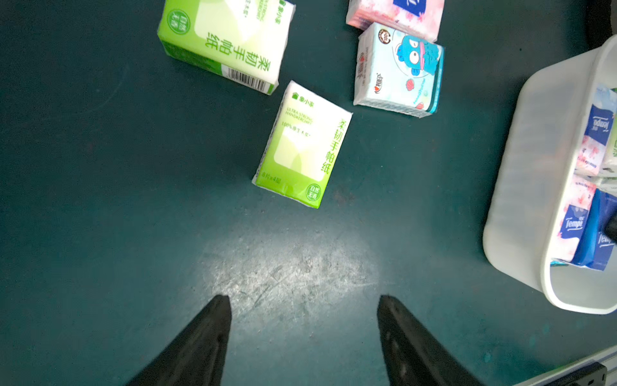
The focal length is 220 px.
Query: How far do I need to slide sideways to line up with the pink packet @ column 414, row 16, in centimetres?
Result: 8.4 centimetres right
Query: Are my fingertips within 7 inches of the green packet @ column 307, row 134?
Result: yes
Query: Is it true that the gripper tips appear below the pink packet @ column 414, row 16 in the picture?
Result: yes
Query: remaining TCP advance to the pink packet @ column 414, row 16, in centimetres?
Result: 14.2 centimetres
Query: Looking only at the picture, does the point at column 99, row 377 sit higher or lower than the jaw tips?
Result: lower
